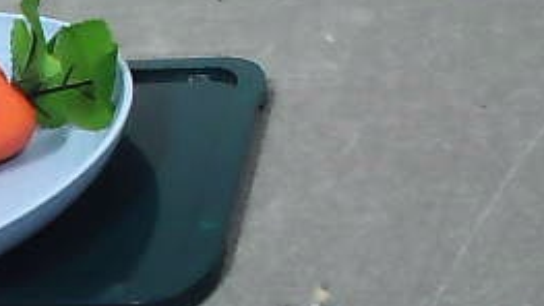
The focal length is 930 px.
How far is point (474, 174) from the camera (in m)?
0.354
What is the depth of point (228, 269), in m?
0.323
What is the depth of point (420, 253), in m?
0.321
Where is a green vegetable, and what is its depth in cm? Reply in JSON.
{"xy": [65, 71], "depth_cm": 36.9}
